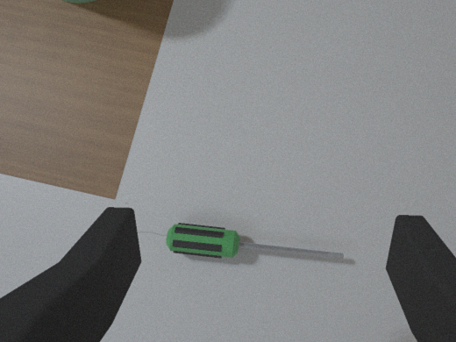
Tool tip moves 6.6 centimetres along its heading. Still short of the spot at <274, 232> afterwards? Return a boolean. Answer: True
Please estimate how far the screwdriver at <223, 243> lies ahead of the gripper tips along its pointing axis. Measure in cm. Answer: 10 centimetres
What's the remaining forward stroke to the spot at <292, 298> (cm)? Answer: 9 centimetres
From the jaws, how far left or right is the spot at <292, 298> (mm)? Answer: 17 millimetres to the right
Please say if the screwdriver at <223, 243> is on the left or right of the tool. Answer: Left
